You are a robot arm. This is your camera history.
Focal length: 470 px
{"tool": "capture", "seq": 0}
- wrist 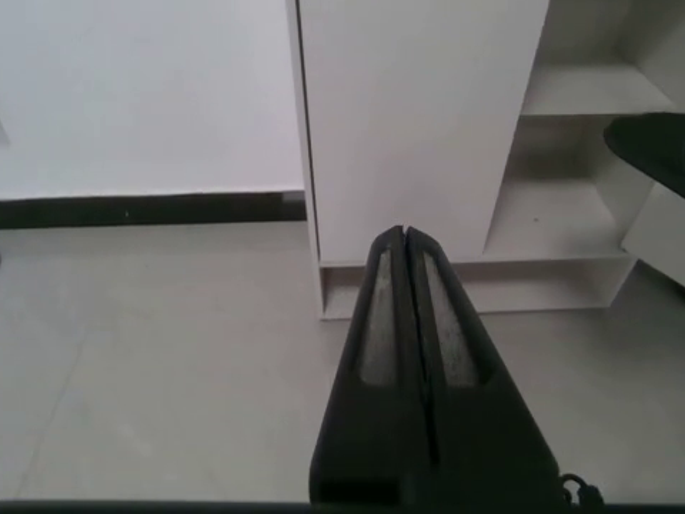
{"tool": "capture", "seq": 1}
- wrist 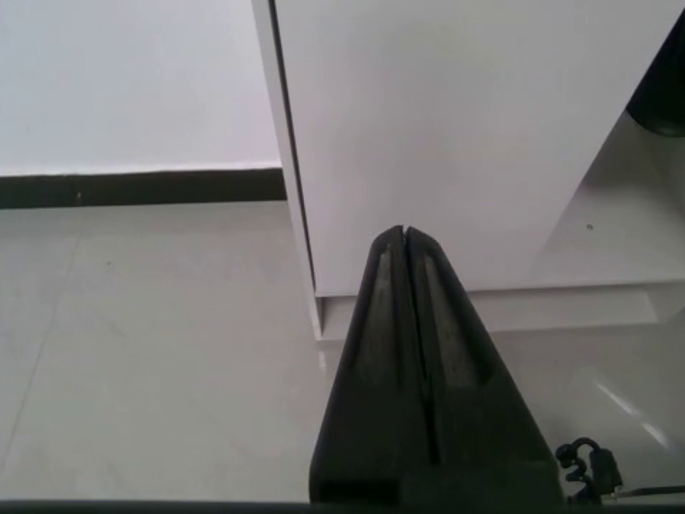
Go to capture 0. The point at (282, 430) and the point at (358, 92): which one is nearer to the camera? the point at (358, 92)
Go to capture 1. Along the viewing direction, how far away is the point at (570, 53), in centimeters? approximately 27.3 cm
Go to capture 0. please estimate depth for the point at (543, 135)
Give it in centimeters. approximately 75.1 cm
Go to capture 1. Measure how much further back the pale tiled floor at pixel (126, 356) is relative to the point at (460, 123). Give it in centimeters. approximately 28.6 cm
